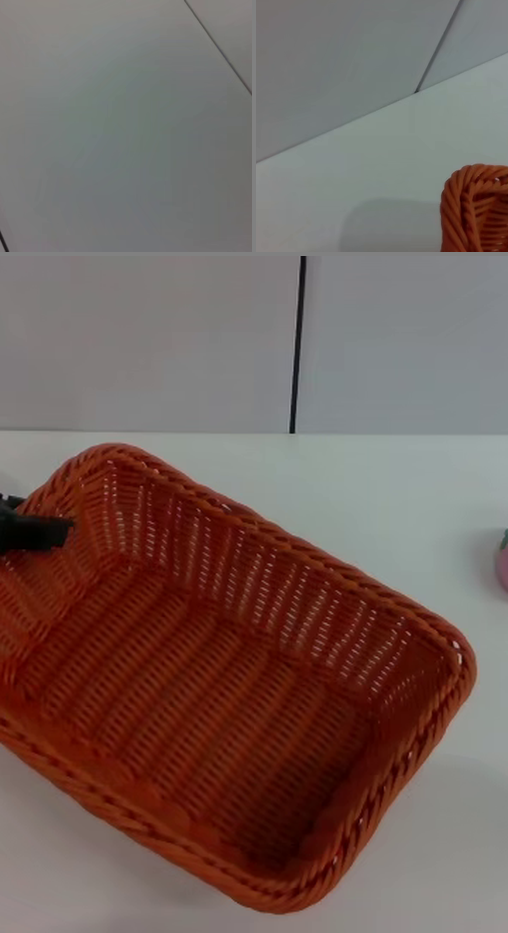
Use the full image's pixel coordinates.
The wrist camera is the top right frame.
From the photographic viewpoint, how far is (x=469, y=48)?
1.323 feet

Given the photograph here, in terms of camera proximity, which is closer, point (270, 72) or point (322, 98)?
point (270, 72)

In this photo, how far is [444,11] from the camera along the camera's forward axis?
0.32 m

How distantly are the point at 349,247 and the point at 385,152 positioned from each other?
8.6 centimetres

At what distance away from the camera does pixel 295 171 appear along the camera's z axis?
322 millimetres

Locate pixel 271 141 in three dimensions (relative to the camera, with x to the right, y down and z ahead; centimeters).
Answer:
(-7.5, 1.1, 30.6)

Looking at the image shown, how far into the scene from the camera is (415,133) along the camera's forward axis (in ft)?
1.24

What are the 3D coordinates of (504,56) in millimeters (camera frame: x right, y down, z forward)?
(127, -72, 480)

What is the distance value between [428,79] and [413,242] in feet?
0.49

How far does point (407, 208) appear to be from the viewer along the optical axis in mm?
329

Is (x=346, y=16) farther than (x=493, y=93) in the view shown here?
No

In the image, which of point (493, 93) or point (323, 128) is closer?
point (323, 128)

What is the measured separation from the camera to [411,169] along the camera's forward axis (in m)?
0.35

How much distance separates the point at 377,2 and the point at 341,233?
151mm

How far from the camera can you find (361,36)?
0.28 m

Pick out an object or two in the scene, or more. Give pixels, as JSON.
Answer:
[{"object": "basket", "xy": [476, 200]}]

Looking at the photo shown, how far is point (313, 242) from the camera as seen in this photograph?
29.4 centimetres

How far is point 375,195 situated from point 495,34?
0.631 ft
